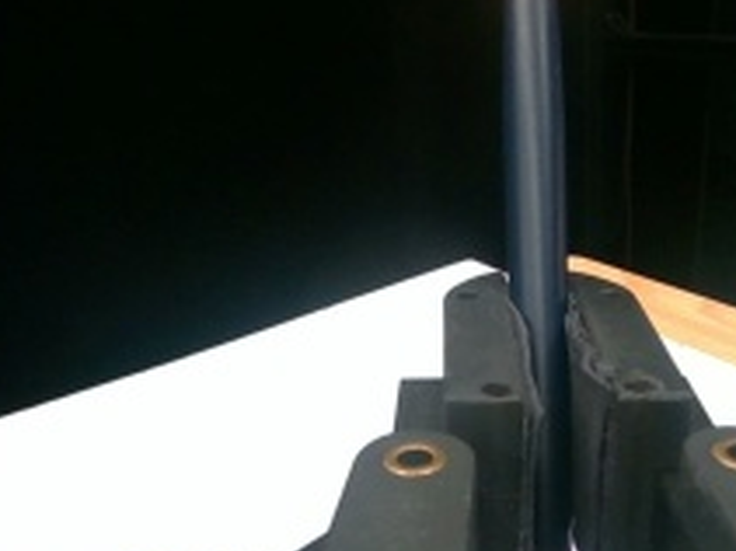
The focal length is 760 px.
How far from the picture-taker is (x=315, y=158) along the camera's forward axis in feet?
3.345

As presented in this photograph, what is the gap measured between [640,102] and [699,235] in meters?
0.323

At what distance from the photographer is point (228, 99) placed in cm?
92.4

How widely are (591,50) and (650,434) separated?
4.365ft

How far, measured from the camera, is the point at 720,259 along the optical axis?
147.7 cm

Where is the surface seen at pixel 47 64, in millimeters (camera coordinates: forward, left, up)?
(797, 312, 208)

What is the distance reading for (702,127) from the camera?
1.403 meters

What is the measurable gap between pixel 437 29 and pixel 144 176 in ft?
1.637

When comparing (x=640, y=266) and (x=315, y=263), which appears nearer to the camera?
(x=315, y=263)

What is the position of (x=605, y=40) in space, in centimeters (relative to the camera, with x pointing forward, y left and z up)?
(128.1, -41.3, 40.9)

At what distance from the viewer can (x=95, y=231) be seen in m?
0.857

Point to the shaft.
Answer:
[531,137]

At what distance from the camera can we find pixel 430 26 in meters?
1.115

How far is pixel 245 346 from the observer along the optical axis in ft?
1.617

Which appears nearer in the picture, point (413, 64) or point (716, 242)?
point (413, 64)

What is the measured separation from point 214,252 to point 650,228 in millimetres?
899

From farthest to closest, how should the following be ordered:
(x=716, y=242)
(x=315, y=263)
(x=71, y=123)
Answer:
(x=716, y=242), (x=315, y=263), (x=71, y=123)

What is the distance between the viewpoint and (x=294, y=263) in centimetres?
103.3
